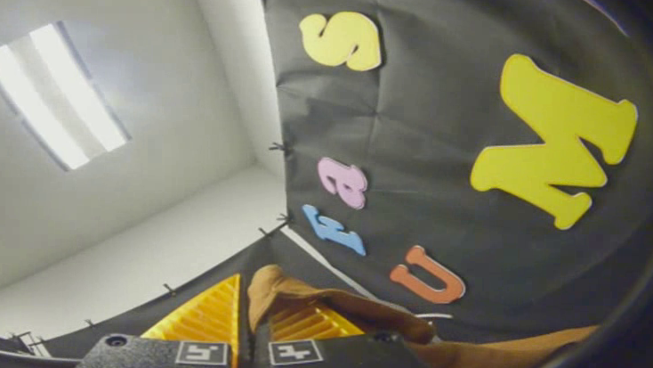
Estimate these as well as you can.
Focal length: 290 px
Find the distance between point (190, 51) and point (224, 348). Answer in cm. -> 155.1 centimetres.
How far back from the lens is point (157, 194) (cm)? -> 162.4 centimetres.
If I drew a straight line from point (342, 59) to point (153, 273), how long would it be (cm)? -> 166.5 centimetres.
Tell me how far it is between point (157, 194) and point (214, 254). Answer in cm. -> 60.4 centimetres.
Find the depth of point (289, 40). Answer in cm. -> 63.2 centimetres.
For this image, determine the depth of point (342, 59). Answer in cm. -> 57.6 centimetres.
What's the range from the camera to point (224, 348) (cm)? -> 6.6 centimetres.
I need to know if point (190, 51) is closer than 300 centimetres to the camera. -> Yes.
